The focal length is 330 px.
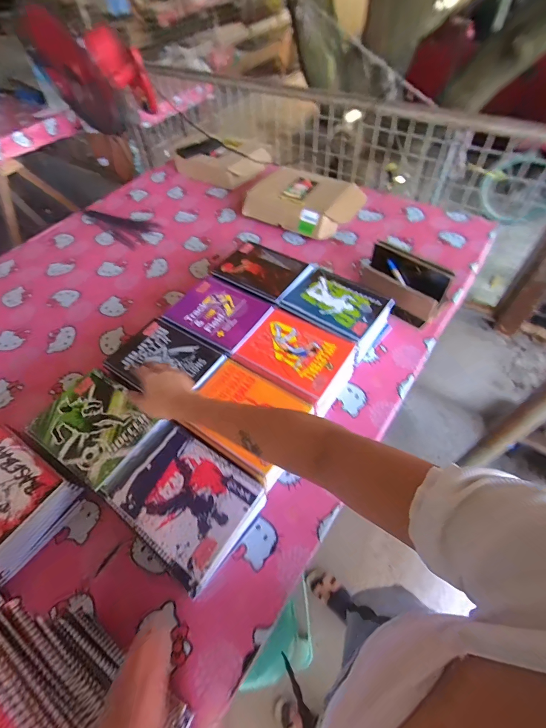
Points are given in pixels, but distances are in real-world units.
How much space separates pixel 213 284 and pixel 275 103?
91.4 cm

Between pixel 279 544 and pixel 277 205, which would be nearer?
pixel 279 544

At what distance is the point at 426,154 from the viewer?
3.615ft

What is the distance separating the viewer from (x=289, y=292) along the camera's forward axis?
75.8cm

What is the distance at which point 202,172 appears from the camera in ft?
4.096

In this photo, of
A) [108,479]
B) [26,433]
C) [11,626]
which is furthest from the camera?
[26,433]

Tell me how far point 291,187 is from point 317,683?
1.608 metres

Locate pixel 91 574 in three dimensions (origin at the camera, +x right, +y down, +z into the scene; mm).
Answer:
(-296, 343, 545)

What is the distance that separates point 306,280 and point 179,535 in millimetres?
579

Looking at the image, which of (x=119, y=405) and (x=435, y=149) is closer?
(x=119, y=405)

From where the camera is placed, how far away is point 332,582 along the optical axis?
1263 mm

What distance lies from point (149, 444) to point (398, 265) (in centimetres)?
67.8

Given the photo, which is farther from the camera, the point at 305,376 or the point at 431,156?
the point at 431,156

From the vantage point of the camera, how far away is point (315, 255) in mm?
989

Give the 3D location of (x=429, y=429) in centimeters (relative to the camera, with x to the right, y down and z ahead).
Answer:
(74.6, 31.2, 159.7)

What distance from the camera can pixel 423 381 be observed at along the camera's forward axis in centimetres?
172.2

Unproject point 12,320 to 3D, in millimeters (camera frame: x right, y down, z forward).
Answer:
(-698, -117, 897)

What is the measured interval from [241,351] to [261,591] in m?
0.415

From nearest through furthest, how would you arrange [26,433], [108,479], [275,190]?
[108,479], [26,433], [275,190]

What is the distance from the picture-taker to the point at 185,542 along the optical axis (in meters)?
0.489

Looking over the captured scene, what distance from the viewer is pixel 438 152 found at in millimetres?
1115

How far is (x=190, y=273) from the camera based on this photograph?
3.218ft

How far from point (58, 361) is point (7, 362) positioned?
0.405 ft
